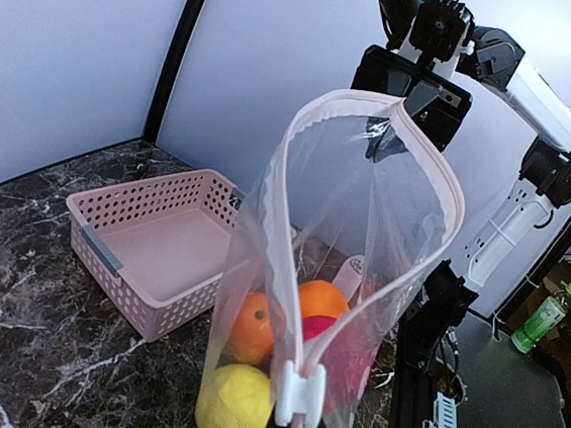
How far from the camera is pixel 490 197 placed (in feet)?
2.18

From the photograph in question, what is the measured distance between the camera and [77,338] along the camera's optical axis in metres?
0.32

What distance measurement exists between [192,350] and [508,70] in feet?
1.60

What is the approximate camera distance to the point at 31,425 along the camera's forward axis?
219mm

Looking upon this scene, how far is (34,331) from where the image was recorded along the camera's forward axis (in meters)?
0.30

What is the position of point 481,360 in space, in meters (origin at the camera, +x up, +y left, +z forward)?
(-0.301, -0.409, 0.597)

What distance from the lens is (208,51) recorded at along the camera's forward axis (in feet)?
2.50

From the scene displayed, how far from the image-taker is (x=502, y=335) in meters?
0.72

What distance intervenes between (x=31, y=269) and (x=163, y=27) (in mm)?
596

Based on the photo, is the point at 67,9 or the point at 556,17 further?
the point at 556,17

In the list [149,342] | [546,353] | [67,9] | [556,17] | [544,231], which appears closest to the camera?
[149,342]

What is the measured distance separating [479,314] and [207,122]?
837 millimetres

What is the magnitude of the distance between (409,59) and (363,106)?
0.11 m

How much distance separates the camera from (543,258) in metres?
0.65

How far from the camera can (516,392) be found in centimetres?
54.7

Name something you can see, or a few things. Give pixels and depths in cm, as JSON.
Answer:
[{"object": "white slider", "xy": [301, 395], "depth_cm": 7.0}]

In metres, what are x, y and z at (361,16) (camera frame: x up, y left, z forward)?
(0.411, -0.156, 0.632)

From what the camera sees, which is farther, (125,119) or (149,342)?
(125,119)
